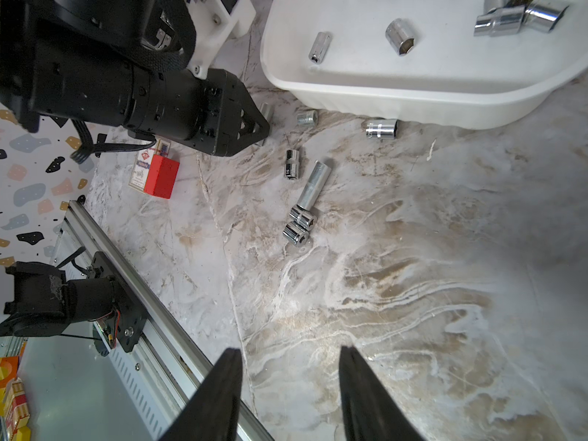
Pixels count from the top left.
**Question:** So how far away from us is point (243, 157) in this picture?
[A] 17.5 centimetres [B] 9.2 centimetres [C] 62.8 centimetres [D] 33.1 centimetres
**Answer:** [D] 33.1 centimetres

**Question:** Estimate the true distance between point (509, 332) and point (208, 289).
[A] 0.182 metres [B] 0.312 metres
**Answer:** [B] 0.312 metres

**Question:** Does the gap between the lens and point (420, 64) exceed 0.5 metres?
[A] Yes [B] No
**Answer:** [B] No

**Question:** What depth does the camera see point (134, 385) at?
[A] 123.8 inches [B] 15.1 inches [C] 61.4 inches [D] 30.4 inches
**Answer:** [B] 15.1 inches

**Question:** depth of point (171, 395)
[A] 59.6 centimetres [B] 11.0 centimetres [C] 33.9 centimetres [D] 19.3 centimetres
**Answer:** [C] 33.9 centimetres

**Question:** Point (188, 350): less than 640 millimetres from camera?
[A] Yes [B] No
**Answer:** [A] Yes

